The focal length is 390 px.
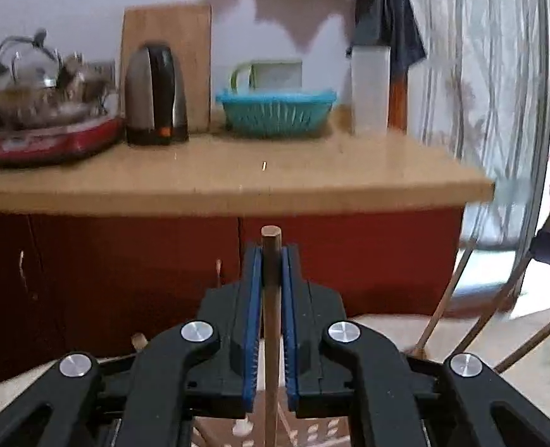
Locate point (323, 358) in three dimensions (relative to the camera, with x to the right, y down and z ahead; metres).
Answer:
(0.010, 0.029, 0.080)

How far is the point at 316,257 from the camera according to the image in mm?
610

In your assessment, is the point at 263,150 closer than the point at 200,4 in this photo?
Yes

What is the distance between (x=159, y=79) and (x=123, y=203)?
339mm

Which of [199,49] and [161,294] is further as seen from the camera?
[199,49]

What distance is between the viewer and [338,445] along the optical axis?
0.217m

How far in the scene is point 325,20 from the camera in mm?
975

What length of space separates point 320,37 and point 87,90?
64.2 cm

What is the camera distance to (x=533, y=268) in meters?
1.499

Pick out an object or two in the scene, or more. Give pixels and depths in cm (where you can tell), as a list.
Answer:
- wooden counter [195, 175]: 61.4 cm
- sliding door [493, 69]: 120.8 cm
- kettle [156, 94]: 76.2 cm
- wooden chopstick [270, 358]
- teal basket [276, 113]: 81.1 cm

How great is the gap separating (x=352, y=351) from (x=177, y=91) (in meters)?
0.806

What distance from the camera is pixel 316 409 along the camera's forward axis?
0.239 feet

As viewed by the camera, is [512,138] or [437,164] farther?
[512,138]

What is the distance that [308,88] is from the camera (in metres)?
1.044

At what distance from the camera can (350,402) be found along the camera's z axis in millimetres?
72

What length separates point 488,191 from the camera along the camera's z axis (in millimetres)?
562

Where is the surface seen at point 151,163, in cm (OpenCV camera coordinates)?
(-22.6, -10.5, 68.2)
